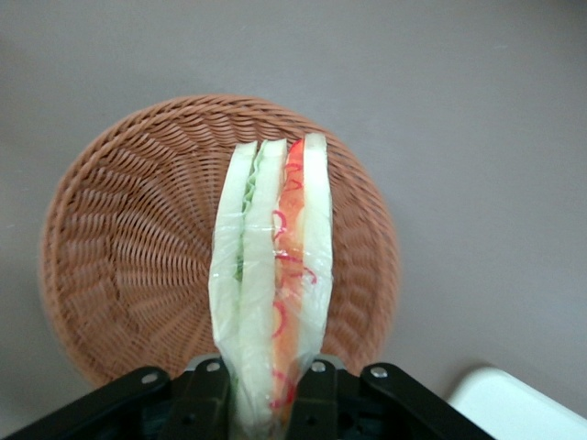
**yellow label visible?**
Nope.

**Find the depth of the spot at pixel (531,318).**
It's 358 millimetres away.

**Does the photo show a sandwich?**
Yep.

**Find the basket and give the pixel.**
(120,258)

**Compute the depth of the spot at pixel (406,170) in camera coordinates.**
Approximately 335 millimetres.

